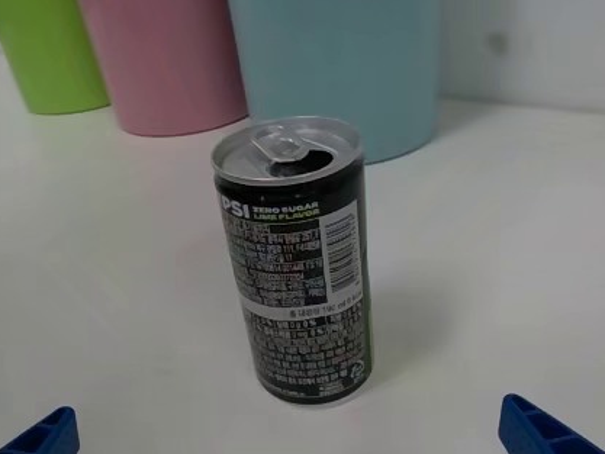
the can at x=292, y=212 len - 11.2 cm
width (the can at x=292, y=212) - 4.7 cm
sensor-to-can at x=292, y=212 distance - 18.2 cm
